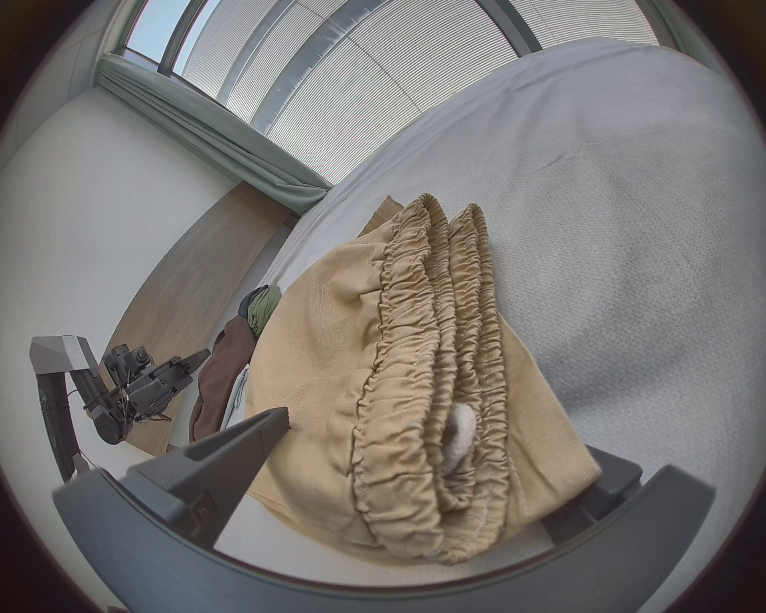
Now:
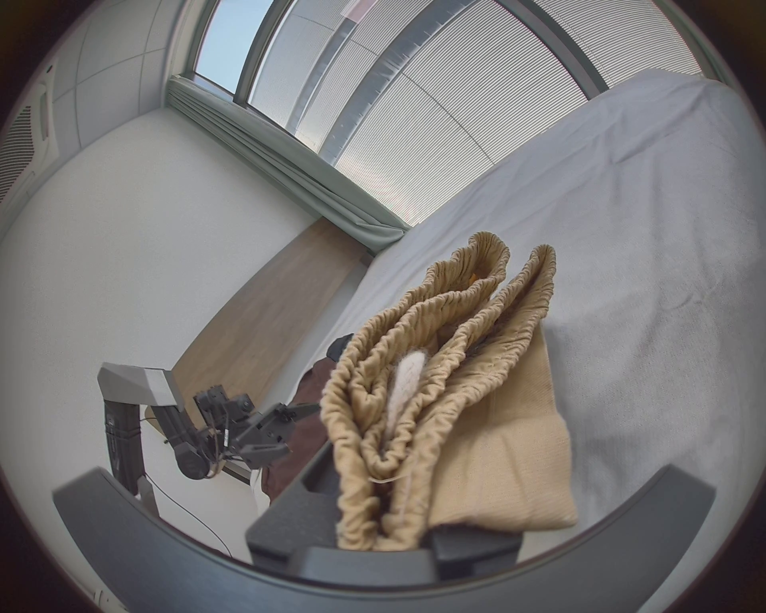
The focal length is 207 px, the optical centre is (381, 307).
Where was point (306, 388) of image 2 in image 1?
[217, 348]
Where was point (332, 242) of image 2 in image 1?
[254, 206]
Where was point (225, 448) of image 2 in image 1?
[133, 408]
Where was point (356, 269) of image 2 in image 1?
[279, 232]
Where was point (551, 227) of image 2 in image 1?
[431, 150]
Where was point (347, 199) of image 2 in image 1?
[267, 160]
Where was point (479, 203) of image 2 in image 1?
[388, 151]
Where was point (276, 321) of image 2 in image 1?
[197, 292]
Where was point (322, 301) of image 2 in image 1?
[244, 268]
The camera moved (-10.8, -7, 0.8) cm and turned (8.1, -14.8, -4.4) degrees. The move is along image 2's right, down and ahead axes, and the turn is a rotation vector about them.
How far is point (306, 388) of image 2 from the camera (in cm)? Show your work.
Same point in image 1: (217, 348)
Lens distortion: too large to triangulate
Estimated depth ~ 52.2 cm
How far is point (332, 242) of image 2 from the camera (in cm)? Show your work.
Same point in image 1: (254, 206)
Lens distortion: too large to triangulate
Estimated depth ~ 128.4 cm
